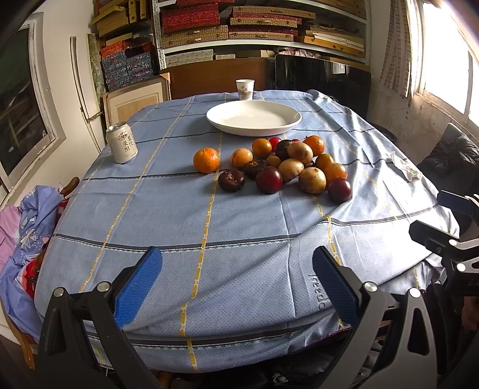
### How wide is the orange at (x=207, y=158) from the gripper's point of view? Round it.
Around 5 cm.

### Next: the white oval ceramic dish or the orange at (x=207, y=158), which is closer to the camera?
The orange.

